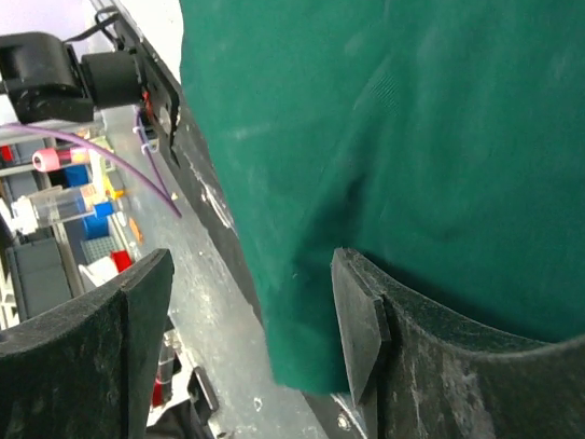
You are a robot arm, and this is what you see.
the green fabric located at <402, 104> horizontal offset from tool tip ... 4.2 centimeters to the right
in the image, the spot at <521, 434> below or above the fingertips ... below
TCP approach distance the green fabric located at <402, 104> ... 1.0 centimeters
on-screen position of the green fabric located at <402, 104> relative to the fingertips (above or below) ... above
